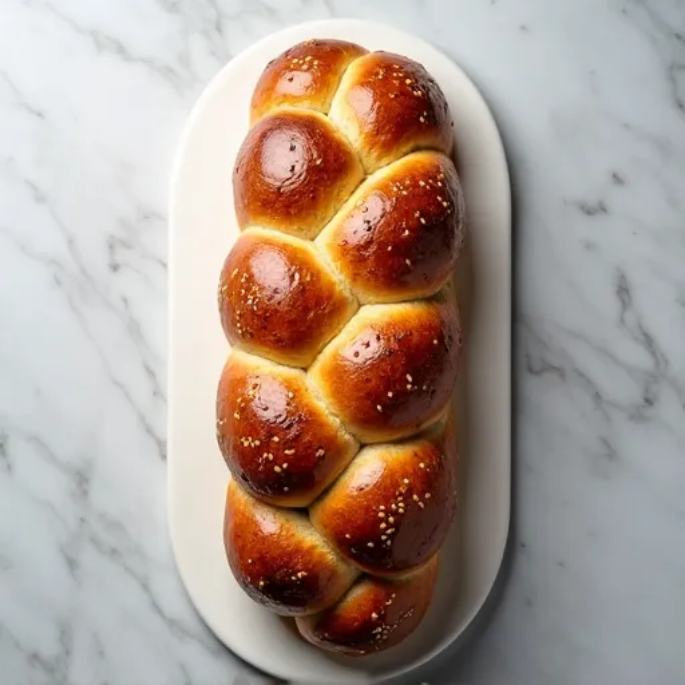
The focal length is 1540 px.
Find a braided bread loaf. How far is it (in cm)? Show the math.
Pixel: (340, 345)
Opposite edges: (340, 650), (345, 46)
Size in the image = √((345 - 340)² + (650 - 46)²) = 604 px
Actual size ≈ 31.5 cm
Distance from the camera = focal length · actual size / size in the image = 1540 · 31.5 / 604 = 80.3 cm
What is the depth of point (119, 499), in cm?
90.5
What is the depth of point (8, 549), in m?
0.907
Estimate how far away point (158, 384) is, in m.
0.904
